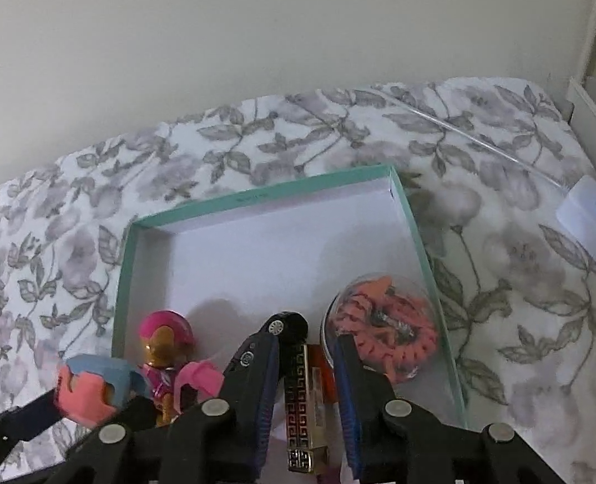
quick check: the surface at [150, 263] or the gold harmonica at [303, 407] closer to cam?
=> gold harmonica at [303, 407]
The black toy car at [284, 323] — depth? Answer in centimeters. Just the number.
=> 20.2
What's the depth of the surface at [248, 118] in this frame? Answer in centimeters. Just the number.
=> 36.9
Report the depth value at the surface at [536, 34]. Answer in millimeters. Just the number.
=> 291
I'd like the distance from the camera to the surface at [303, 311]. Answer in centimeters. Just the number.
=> 23.9
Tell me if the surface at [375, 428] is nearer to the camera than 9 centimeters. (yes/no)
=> yes
